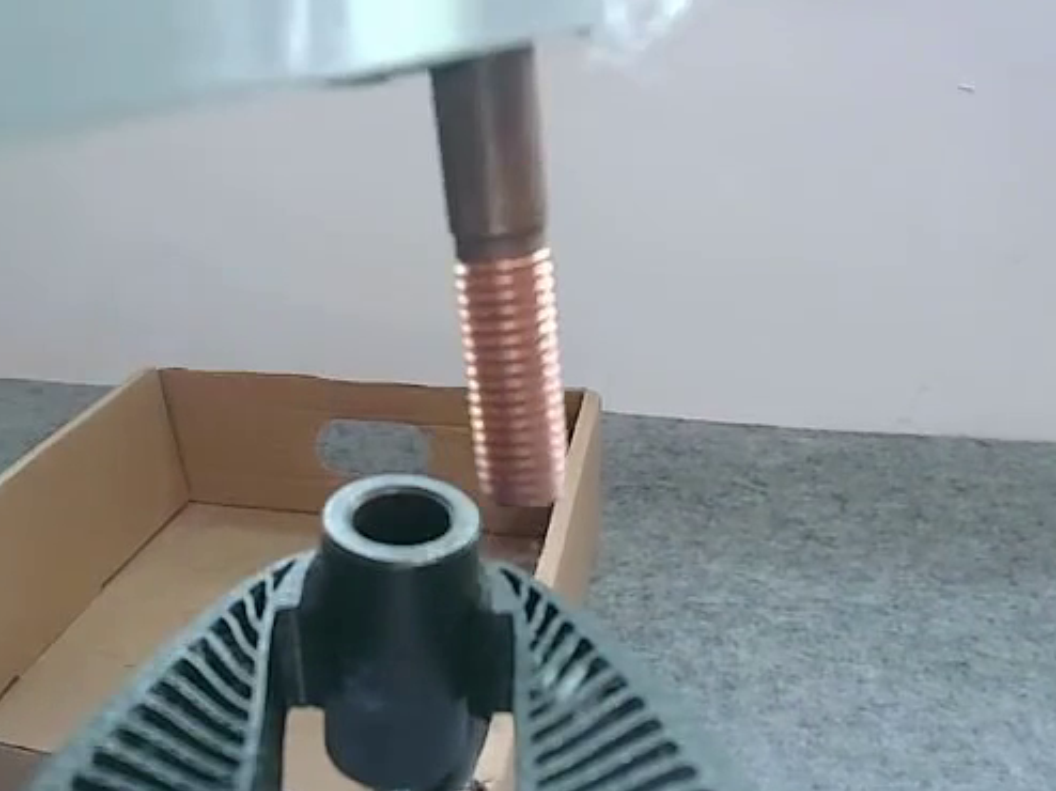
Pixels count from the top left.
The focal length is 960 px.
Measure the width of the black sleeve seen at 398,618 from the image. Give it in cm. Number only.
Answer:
2.2
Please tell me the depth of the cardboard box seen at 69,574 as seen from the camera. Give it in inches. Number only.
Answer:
13.5
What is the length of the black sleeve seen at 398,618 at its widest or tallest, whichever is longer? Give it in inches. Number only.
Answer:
1.5
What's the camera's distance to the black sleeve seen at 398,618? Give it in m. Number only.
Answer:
0.107
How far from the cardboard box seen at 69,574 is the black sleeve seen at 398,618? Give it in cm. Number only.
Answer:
27.9
